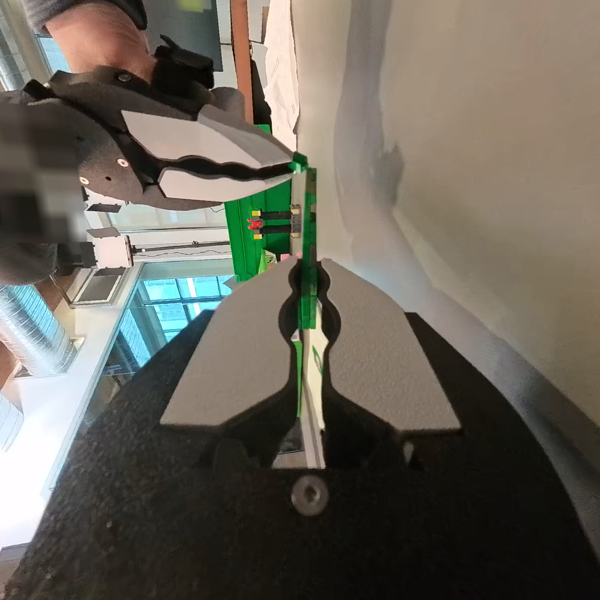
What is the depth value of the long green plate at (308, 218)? 5.8 inches
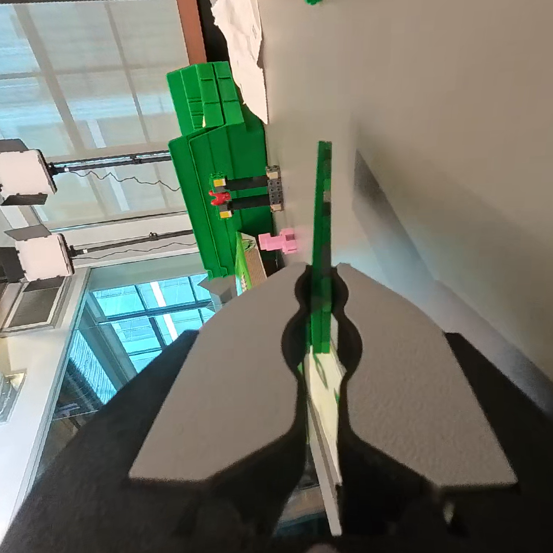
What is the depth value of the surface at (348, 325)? 3.8 inches
